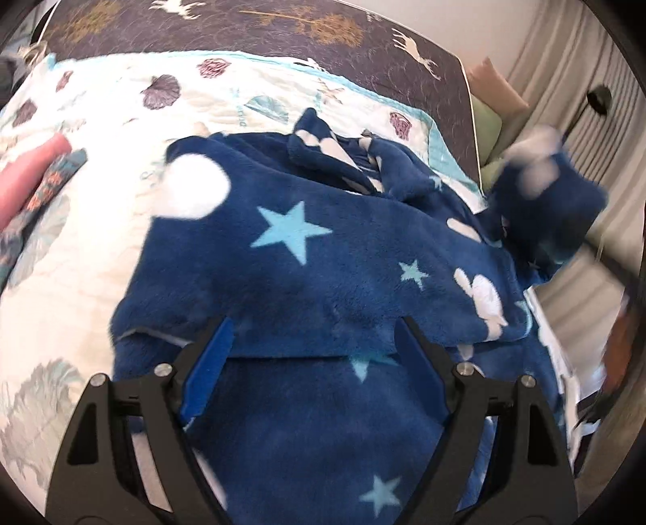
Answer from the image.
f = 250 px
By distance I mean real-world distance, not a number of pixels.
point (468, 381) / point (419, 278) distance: 5 inches.
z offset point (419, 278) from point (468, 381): 4 inches.
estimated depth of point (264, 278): 6 inches.
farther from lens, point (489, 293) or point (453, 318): Point (489, 293).
